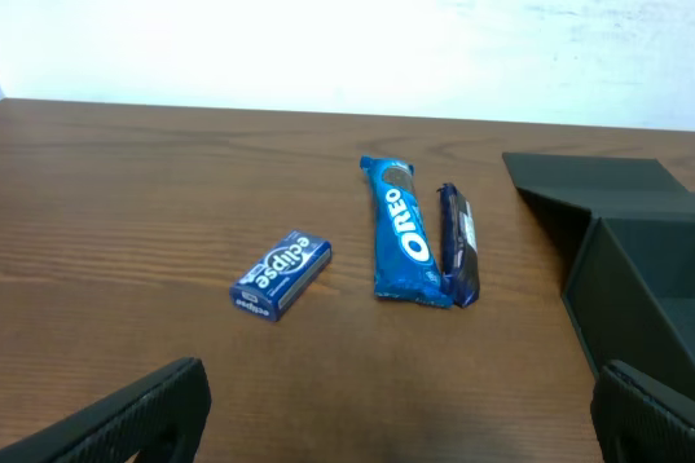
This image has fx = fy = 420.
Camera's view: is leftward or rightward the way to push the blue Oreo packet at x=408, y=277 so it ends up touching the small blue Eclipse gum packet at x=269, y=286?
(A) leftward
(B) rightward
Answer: A
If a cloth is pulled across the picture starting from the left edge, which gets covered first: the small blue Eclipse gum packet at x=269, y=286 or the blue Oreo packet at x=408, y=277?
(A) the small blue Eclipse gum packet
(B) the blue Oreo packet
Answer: A
